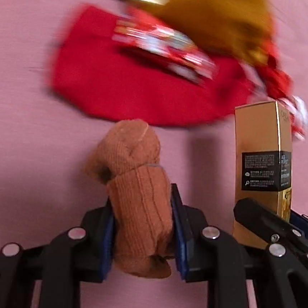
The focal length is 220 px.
Operator: Tell me the distance between the camera and the surface at (160, 279).
(1) 38.3 centimeters
(2) 19.3 centimeters
Robot: 2
Operator: how far apart the rust-brown knit sock at (139, 194) and the mustard cloth at (226, 15)
(1) 16.0 centimeters
(2) 27.6 centimeters
Robot: 1
Operator: Tell me if the surface at (159, 64) is beyond 10 centimeters from the camera.
(1) No
(2) Yes
Robot: 2
Operator: Tell me how far it is between the surface at (267, 75) and the surface at (101, 78).
(1) 22.1 centimeters
(2) 15.3 centimeters
Robot: 1
Operator: Tell me which of the mustard cloth at (226, 15) and the rust-brown knit sock at (139, 194) sits nearer to the lens.
(1) the rust-brown knit sock
(2) the mustard cloth
Robot: 1
Operator: I'm trying to tell which is farther from the camera, the surface at (101, 78) or the surface at (267, 75).
(1) the surface at (101, 78)
(2) the surface at (267, 75)
Robot: 2
Operator: With the surface at (170, 202) as zero, what's the depth of the surface at (140, 94)?
(1) 11.6 centimeters
(2) 19.7 centimeters
(3) 4.0 centimeters
(4) 6.8 centimeters
Robot: 4
Operator: How far off is the surface at (30, 215) from whoever took this picture?
(1) 15.0 centimeters
(2) 30.9 centimeters
(3) 63.6 centimeters
Robot: 1
